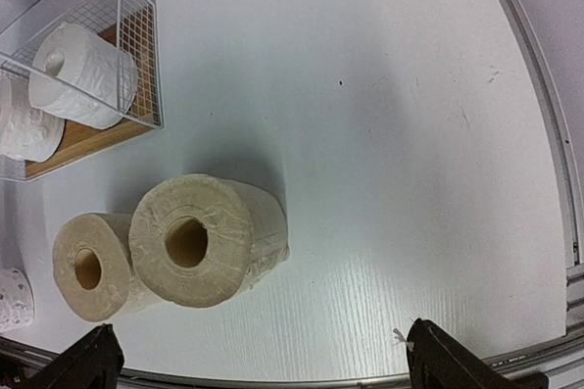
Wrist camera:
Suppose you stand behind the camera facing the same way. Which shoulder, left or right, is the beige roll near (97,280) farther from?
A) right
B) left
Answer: A
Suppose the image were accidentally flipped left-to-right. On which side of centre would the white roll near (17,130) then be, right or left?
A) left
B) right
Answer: B
